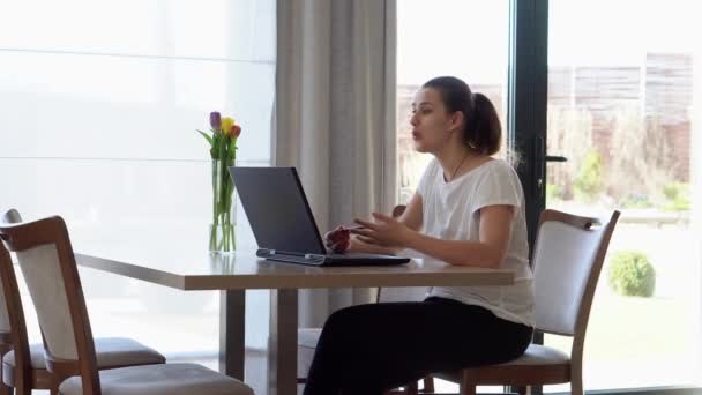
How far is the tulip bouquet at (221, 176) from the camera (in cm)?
274.4
